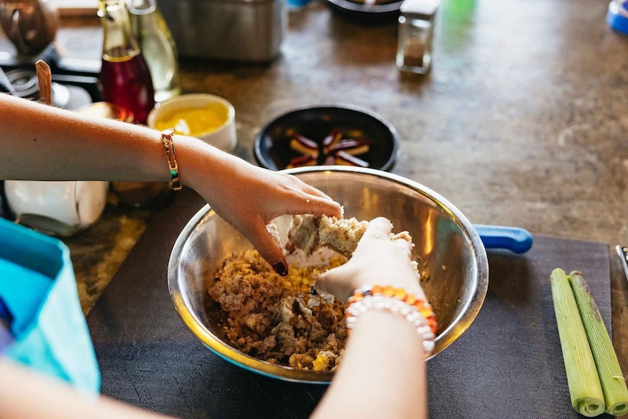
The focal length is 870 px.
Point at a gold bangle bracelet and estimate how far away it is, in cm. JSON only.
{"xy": [171, 159], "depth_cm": 75.0}
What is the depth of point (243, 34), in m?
1.209
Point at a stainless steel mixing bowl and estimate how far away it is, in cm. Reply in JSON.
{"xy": [361, 202], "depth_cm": 84.9}
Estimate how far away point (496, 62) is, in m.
1.237
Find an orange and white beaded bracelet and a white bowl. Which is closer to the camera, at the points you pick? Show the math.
Orange and white beaded bracelet: pixel (394, 307), depth ≈ 62.3 cm
White bowl: pixel (196, 107), depth ≈ 104.3 cm
Comparison: 62.3 < 104.3
Closer: orange and white beaded bracelet
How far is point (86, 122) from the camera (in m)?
0.740
